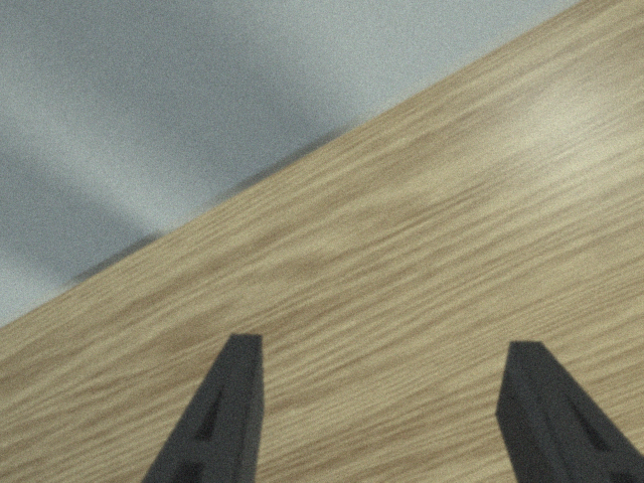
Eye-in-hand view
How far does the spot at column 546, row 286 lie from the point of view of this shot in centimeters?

roughly 83.1 centimeters

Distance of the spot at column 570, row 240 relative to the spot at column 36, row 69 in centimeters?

roughly 80.2 centimeters

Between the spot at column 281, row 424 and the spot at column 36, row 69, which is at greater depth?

the spot at column 281, row 424

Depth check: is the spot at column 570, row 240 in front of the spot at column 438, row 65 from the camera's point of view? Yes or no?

no

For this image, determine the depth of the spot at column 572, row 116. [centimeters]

roughly 71.6 centimeters

